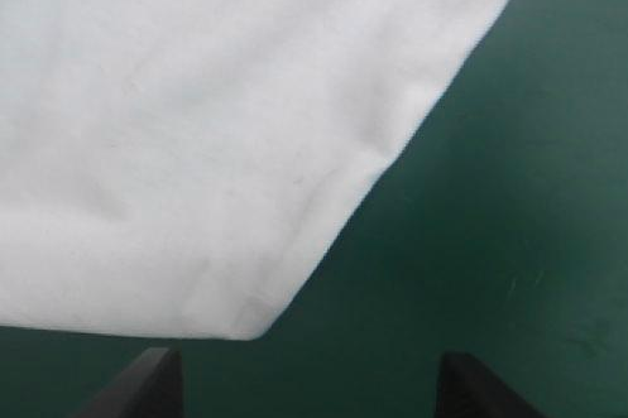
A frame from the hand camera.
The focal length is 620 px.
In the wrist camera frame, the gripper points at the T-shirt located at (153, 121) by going up.
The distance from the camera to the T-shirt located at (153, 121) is 179 millimeters.
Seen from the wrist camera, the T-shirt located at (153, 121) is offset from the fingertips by 44 millimeters left.
